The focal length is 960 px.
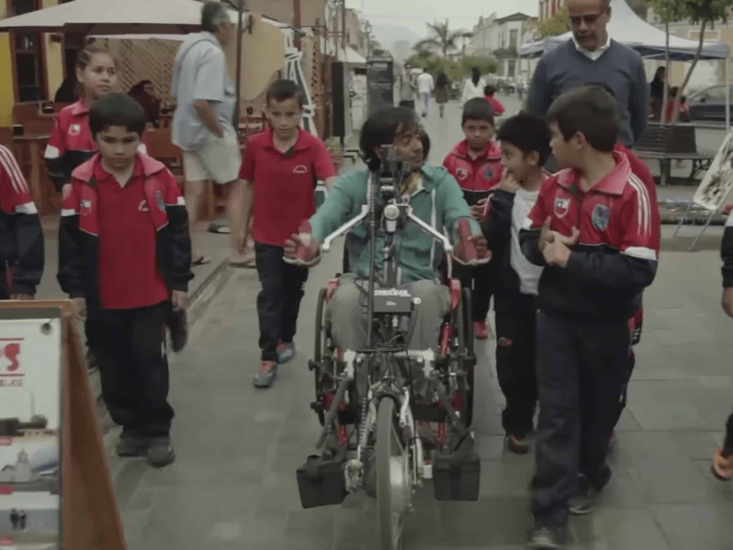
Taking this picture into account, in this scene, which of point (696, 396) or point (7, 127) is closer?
point (696, 396)

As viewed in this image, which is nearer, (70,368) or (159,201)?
(70,368)

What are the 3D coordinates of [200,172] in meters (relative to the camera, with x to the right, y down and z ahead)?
(-1.32, -0.81, 7.68)

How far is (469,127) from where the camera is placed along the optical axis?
5387 mm

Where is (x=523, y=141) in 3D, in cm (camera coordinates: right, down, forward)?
(68, -58, 416)

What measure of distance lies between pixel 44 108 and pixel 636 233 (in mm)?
9576

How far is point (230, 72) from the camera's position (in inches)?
407

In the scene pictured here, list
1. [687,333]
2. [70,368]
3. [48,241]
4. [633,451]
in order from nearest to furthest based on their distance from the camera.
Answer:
1. [70,368]
2. [633,451]
3. [687,333]
4. [48,241]

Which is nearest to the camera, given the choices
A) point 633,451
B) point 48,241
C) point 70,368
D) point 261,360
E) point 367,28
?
point 70,368

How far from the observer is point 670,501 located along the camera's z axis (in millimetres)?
4006

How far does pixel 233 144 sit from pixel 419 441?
457 centimetres

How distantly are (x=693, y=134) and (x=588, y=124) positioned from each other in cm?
1208

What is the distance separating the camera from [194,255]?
8.47 meters

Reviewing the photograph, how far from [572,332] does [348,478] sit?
0.98 metres

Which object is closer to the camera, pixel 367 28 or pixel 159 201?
pixel 159 201

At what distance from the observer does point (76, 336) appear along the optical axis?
304 cm

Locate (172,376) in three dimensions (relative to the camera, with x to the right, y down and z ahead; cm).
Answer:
(-115, 60, 573)

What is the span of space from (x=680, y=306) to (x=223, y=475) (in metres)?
4.39

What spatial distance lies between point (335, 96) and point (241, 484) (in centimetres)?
1445

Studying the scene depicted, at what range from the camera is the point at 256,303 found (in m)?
6.70

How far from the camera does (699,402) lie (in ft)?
17.1

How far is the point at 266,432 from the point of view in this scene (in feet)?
15.8

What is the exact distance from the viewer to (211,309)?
7.28 m
